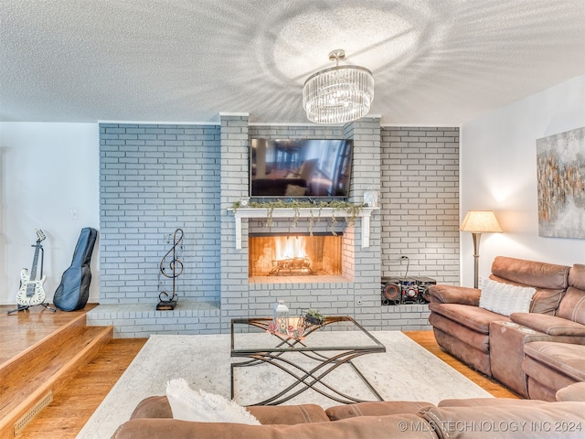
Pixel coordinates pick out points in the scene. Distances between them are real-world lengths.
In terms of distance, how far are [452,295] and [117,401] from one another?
9.52ft

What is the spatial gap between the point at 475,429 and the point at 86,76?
10.7 ft

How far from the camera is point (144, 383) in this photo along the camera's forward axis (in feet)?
8.27

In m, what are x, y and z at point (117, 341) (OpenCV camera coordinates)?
(-1.86, 1.30, 3.47)

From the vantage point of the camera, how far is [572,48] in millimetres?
2242

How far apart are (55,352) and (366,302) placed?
3078 mm

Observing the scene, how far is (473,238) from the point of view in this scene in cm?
367

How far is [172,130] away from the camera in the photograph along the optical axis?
397cm

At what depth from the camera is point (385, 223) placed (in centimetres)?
418

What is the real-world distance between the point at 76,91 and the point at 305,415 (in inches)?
128

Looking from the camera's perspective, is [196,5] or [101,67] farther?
[101,67]

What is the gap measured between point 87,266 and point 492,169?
469 cm

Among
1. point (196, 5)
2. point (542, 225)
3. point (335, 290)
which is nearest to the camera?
point (196, 5)

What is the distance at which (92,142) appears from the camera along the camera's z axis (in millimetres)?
3982

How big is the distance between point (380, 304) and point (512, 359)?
5.30ft

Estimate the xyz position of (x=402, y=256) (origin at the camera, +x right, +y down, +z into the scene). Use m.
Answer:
(1.42, 0.48, 4.20)

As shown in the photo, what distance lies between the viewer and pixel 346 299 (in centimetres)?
378

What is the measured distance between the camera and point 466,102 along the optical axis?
3348 mm

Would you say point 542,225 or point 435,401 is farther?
point 542,225

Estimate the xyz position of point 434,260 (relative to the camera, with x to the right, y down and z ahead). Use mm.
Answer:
(1839, 526, 4223)

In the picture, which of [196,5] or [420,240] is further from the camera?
[420,240]

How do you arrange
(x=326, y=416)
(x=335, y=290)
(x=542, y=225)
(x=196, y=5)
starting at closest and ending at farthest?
(x=326, y=416) → (x=196, y=5) → (x=542, y=225) → (x=335, y=290)

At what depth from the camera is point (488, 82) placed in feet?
9.31
